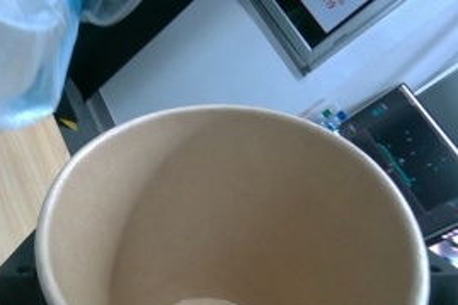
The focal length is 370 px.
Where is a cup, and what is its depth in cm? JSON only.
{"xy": [232, 258], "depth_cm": 13.6}
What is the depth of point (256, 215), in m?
0.117
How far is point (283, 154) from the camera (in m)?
0.096
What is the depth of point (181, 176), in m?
0.108
